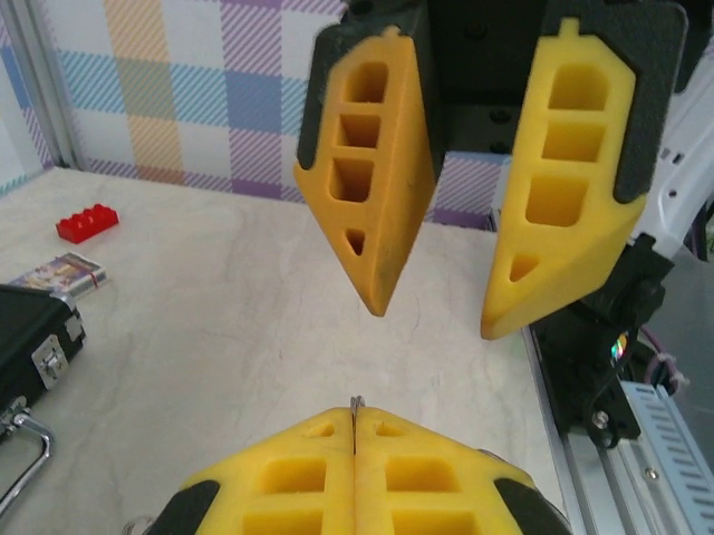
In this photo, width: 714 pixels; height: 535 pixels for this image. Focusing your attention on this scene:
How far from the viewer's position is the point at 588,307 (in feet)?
1.263

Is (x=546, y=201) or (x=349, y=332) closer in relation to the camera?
(x=546, y=201)

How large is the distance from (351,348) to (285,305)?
92 mm

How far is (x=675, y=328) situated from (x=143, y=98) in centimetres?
81.6

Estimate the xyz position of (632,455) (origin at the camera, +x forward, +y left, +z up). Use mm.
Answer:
(364, -236, -157)

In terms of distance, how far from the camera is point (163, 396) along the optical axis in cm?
37.2

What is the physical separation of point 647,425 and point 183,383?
1.366 ft

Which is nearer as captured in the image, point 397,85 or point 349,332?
point 397,85

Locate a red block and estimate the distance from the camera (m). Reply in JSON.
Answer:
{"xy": [87, 223], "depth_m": 0.546}

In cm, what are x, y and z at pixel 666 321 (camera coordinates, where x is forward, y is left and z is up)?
(51.6, -37.6, -6.3)

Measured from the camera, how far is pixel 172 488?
1.016 feet

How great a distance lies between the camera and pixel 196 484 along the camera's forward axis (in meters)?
0.063

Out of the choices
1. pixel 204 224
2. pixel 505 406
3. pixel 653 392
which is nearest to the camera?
pixel 505 406

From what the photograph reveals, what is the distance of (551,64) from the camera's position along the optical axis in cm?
9.0

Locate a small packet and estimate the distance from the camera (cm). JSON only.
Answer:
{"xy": [58, 271], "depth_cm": 46.3}

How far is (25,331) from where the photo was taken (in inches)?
13.05

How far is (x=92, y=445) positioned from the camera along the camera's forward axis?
0.330 meters

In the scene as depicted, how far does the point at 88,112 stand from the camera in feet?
2.376

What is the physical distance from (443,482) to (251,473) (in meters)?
0.030
